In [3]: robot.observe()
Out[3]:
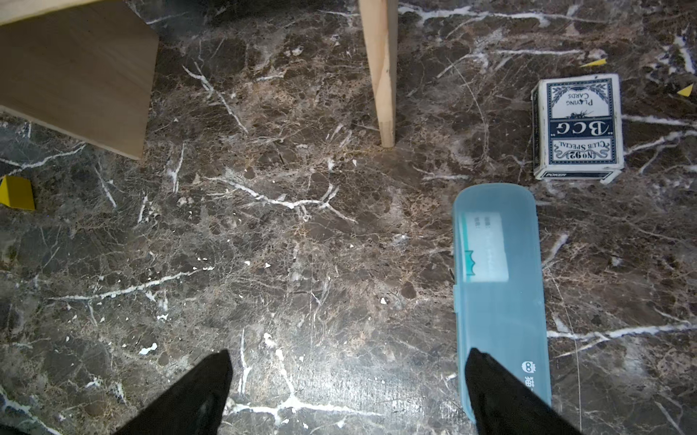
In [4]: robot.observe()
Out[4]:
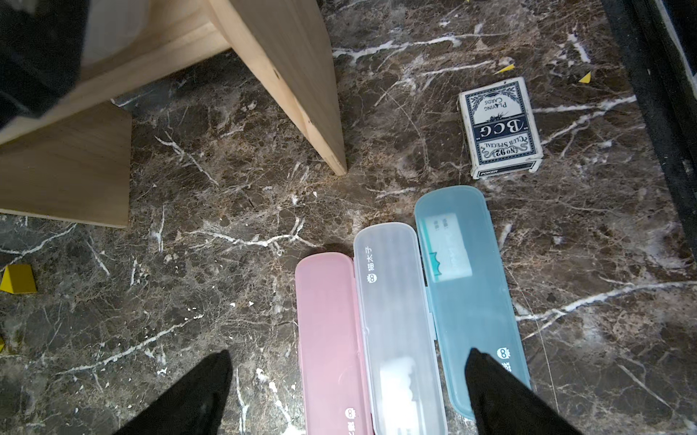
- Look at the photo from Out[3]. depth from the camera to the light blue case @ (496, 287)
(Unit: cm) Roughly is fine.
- Looks like 23 cm.
